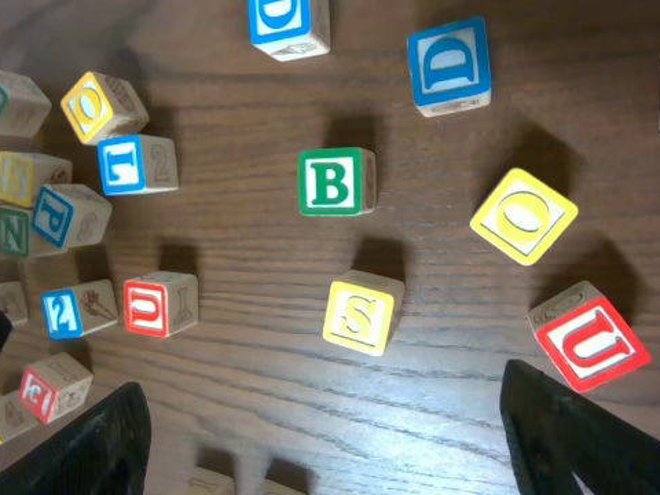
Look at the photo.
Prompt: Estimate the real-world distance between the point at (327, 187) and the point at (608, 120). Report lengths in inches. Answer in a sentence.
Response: A straight line from the point at (327, 187) to the point at (608, 120) would be 4.8 inches long.

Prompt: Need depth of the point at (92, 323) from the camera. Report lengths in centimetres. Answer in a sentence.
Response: The estimated depth of the point at (92, 323) from the camera is 27.1 centimetres.

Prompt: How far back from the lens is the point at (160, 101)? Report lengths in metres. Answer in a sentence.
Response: The estimated depth of the point at (160, 101) from the camera is 0.260 metres.

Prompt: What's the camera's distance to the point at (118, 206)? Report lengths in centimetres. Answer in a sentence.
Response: The point at (118, 206) sits 27.9 centimetres from the camera.

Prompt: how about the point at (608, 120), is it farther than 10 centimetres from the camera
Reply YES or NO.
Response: YES.

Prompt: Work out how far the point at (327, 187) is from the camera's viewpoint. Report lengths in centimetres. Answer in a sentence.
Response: The distance between the lens and the point at (327, 187) is 20.2 centimetres.

